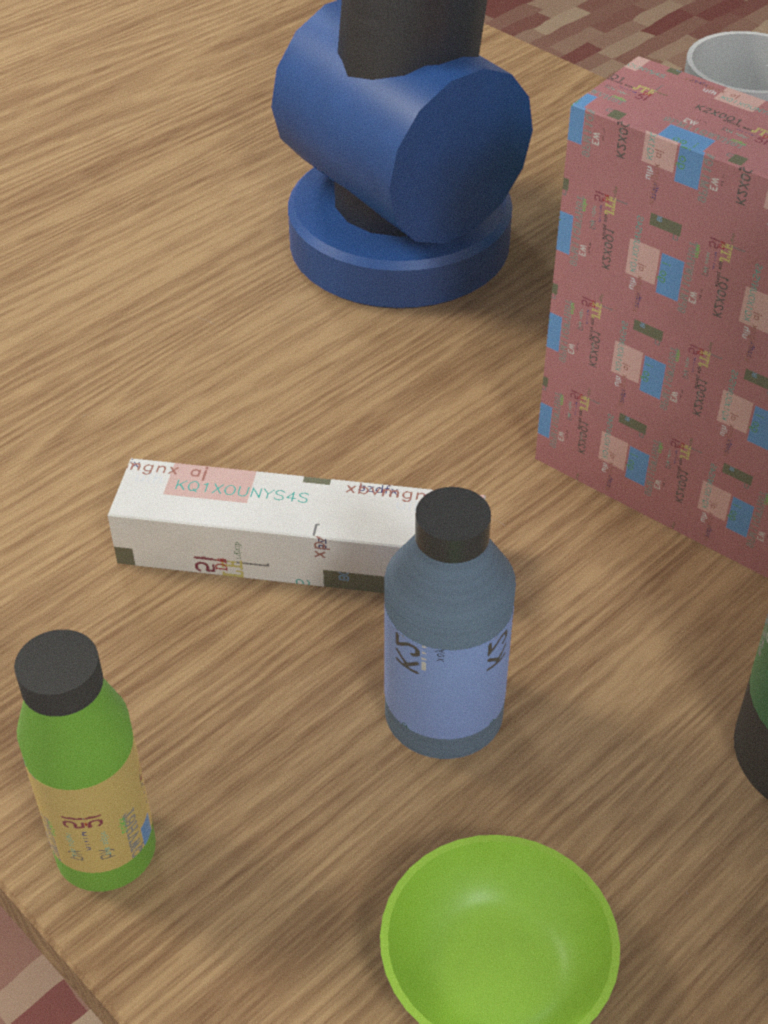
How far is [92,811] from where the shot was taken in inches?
21.33

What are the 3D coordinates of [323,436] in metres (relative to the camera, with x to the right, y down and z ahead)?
(-0.033, -0.042, 0.779)

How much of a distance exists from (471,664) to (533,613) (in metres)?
0.112

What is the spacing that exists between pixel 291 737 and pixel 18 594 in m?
0.163

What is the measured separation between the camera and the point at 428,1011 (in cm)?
53.2

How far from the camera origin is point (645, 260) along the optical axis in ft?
2.091

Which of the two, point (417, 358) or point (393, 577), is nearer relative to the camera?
point (393, 577)

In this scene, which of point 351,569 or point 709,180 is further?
point 351,569

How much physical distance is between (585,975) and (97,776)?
20.2 cm

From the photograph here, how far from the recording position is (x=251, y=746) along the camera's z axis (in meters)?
0.634

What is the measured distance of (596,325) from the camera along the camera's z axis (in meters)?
0.679

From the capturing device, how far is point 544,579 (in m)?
0.704

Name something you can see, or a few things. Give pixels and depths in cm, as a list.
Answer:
- bowl (499, 936): 56.4 cm

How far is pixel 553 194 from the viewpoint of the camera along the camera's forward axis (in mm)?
948

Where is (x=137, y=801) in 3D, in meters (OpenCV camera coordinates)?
(-0.098, 0.115, 0.561)

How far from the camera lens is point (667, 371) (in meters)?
0.667

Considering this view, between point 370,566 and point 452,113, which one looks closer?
point 370,566

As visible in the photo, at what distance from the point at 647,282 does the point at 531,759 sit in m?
0.222
